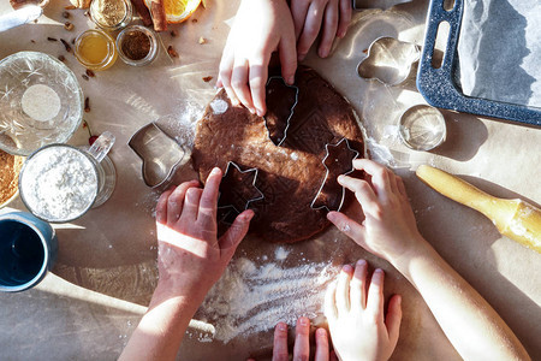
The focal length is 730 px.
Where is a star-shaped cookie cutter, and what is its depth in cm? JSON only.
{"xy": [326, 179], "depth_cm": 81.9}
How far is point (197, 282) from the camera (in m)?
0.804
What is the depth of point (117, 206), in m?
0.844
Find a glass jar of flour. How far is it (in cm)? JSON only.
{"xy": [67, 179], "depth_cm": 77.0}
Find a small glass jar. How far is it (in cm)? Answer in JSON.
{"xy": [95, 49], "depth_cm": 83.5}
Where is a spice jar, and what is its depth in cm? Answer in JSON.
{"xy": [137, 45], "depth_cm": 83.5}
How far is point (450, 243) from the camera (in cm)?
83.6
